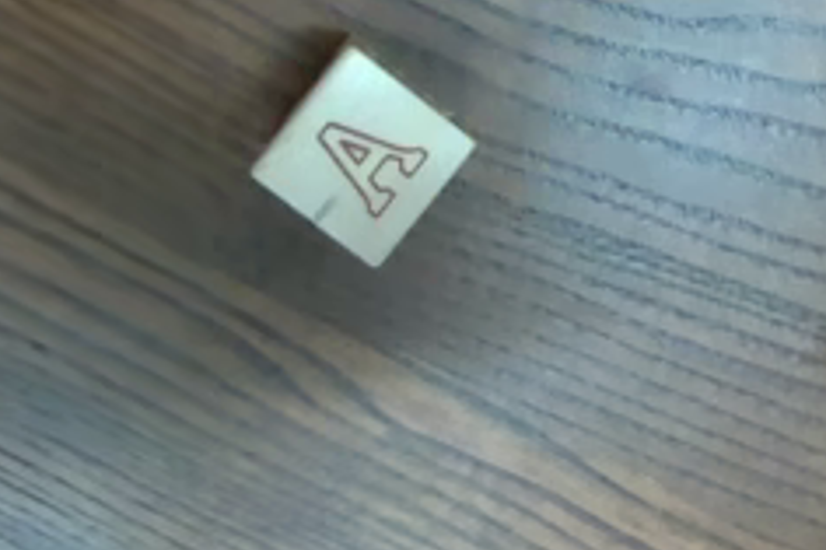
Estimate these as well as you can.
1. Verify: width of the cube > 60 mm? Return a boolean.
false
